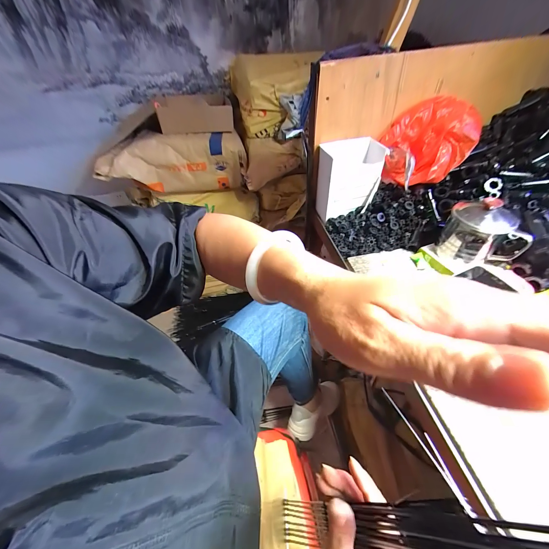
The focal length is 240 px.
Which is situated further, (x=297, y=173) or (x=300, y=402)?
(x=297, y=173)

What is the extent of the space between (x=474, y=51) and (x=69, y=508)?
0.825m

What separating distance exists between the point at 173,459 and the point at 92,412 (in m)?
0.078

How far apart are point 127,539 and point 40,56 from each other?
1685mm

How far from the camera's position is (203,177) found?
0.923 metres

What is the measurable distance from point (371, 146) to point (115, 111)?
1.307 metres

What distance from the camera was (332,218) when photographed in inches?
21.61

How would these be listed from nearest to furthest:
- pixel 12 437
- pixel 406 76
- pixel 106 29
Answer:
pixel 12 437 < pixel 406 76 < pixel 106 29

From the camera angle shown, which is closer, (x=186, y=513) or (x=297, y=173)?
(x=186, y=513)

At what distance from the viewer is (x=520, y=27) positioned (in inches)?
31.26

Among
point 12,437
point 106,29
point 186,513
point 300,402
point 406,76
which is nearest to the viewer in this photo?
point 12,437

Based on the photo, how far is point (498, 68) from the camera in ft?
1.607

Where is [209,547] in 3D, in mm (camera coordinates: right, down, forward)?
(-65, 270, 232)

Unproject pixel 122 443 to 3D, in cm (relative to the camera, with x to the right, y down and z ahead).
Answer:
(-10.9, 12.1, 16.9)

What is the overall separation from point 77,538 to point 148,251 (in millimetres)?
187

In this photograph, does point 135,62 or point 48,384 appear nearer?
point 48,384

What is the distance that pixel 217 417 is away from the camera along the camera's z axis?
0.797ft

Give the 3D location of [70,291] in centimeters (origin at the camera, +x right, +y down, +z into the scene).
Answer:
(-15.0, 1.3, 17.2)

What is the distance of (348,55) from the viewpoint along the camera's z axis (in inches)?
16.58

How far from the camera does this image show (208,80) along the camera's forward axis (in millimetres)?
1123

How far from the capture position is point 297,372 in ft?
1.958

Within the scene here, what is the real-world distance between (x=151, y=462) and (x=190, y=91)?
1496 mm

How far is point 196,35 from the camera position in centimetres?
99.5
